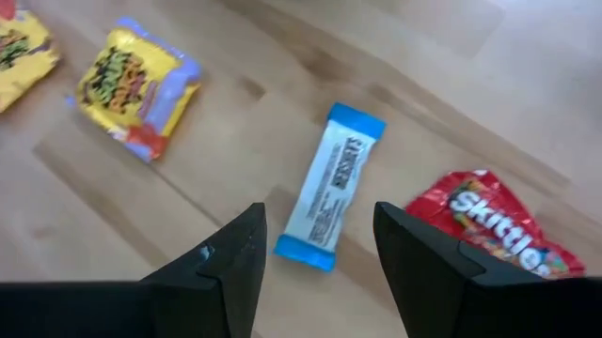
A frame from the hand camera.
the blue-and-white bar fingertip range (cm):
6
